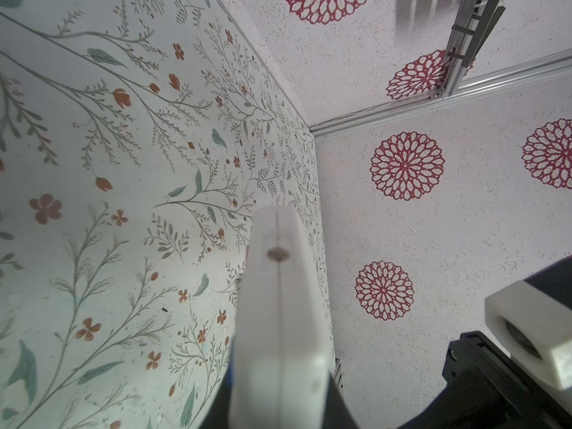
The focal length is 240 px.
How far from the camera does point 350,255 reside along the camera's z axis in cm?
82.1

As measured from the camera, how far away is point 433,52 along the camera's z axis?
23.32 inches

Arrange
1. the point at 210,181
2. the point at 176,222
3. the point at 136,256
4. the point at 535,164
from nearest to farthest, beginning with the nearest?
the point at 136,256, the point at 176,222, the point at 210,181, the point at 535,164

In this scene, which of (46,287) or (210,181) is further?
(210,181)

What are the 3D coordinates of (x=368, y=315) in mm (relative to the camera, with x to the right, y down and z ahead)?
(261, 305, 783)

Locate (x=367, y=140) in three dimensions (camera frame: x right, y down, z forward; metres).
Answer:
(0.278, -0.239, 0.834)

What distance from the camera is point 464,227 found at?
2.317 feet

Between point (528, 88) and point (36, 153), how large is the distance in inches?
39.98

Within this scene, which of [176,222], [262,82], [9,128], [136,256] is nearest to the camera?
[9,128]

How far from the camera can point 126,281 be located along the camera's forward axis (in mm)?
188

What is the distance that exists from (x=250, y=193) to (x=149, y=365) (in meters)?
0.246

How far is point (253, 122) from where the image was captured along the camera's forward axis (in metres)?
0.423

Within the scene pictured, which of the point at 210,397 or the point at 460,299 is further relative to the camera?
the point at 460,299

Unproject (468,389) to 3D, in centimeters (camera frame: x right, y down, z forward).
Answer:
(11.5, 10.3, 15.5)

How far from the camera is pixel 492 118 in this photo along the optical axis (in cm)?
70.2

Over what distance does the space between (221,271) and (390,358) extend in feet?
2.274

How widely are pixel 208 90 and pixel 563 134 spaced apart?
2.887ft

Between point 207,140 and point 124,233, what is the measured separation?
0.154 metres

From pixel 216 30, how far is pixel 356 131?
611 mm

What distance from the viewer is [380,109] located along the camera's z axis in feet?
2.606

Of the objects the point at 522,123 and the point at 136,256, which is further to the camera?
the point at 522,123

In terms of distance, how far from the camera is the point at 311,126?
2.894ft

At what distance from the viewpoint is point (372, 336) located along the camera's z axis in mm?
773
